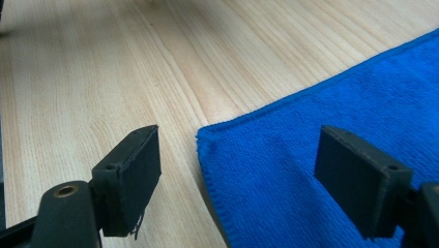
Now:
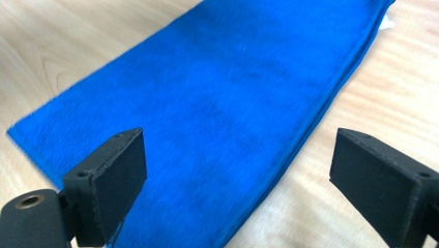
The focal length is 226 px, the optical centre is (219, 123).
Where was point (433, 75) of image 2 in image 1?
out of view
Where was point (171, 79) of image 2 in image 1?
out of view
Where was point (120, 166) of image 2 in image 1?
on the gripper
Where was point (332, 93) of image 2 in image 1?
out of view
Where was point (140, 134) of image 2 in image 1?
on the gripper
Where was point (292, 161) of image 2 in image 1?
out of view
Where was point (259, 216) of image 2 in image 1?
out of view
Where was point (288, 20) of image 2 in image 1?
out of view
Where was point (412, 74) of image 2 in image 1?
out of view
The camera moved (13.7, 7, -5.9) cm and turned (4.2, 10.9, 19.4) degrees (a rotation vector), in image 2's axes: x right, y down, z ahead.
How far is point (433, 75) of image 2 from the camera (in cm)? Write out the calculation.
In image 1: out of view, so can't triangulate
Estimated depth ≈ 16.7 cm
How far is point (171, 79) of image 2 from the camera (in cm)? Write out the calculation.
In image 1: out of view, so can't triangulate
Estimated depth ≈ 17.3 cm
